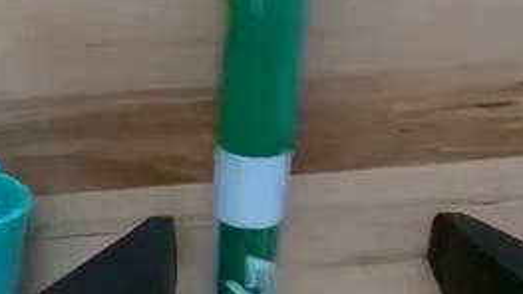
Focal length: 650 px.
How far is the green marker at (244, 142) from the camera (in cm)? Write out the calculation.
True size ~ 1.1 cm
Edges: (216, 140), (293, 146)
Size in the image = sqrt((293 - 216)**2 + (146 - 140)**2) = 77 px
Distance = focal length * true size / size in the image = 650 * 1.1 / 77 = 9.3 cm
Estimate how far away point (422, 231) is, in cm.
9.9
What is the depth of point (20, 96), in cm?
8.8
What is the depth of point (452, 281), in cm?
9.9
